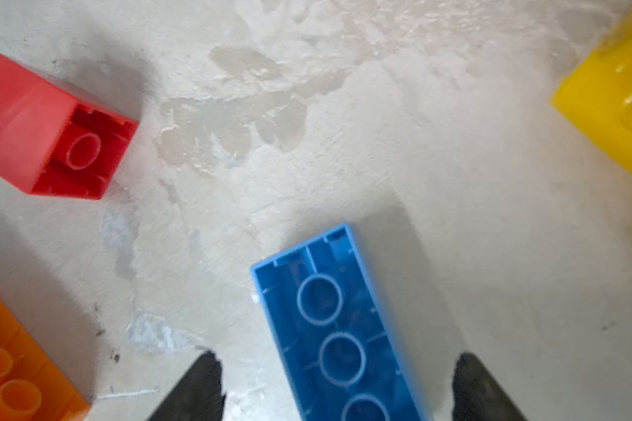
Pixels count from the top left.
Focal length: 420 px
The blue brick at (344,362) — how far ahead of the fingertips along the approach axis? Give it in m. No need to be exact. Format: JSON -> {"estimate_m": 0.02}
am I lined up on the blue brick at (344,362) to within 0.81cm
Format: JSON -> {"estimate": false}
